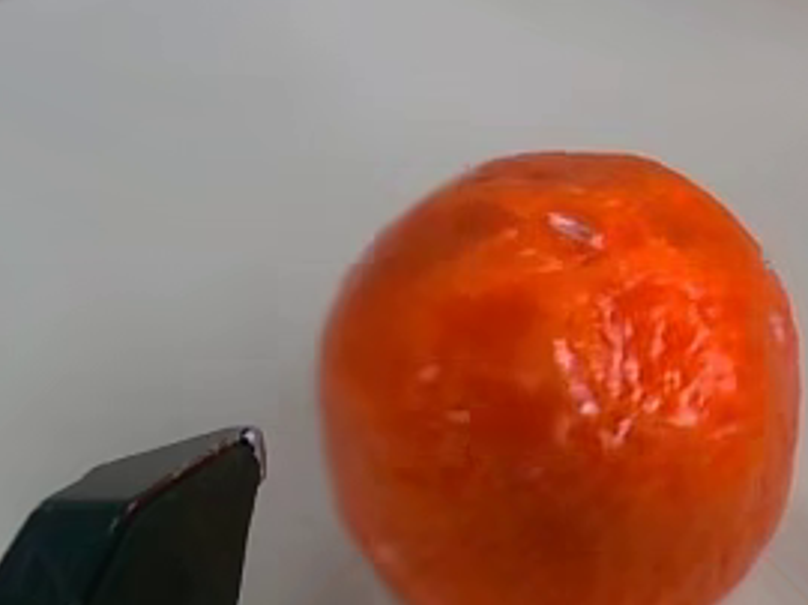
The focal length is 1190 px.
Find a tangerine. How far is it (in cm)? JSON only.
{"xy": [561, 411], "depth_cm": 13.7}
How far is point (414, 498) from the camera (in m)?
0.148
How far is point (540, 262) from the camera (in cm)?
14.0
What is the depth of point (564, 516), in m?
0.142
